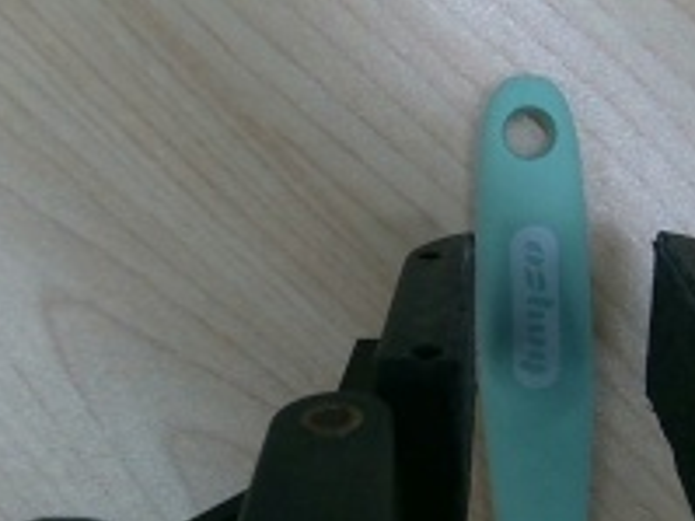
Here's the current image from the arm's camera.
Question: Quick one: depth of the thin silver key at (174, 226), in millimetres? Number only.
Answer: Not in the image.

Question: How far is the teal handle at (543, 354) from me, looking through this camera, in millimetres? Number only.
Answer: 97

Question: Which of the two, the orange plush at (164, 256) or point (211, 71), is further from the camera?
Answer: Orange plush not visible.

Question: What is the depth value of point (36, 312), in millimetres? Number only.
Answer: 134

